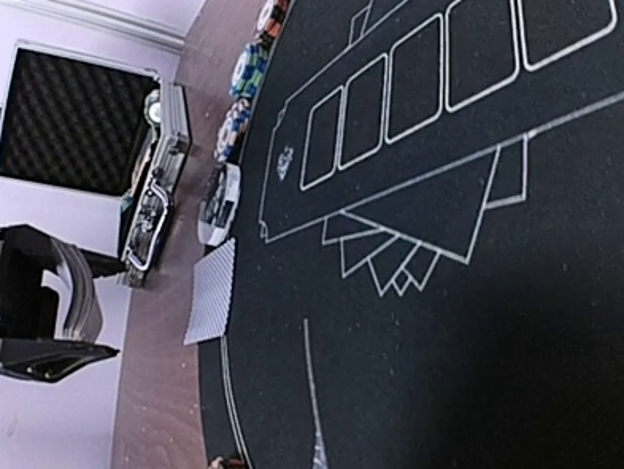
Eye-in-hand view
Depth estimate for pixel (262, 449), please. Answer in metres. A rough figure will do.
Approximately 0.24 m.

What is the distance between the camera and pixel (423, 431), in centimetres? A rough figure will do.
Approximately 15 cm.

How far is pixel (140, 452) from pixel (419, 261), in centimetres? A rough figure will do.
Approximately 43 cm.

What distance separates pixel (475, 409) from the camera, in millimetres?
Approximately 133 mm.

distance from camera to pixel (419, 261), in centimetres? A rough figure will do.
Approximately 17 cm.

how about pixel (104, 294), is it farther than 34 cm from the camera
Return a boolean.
True

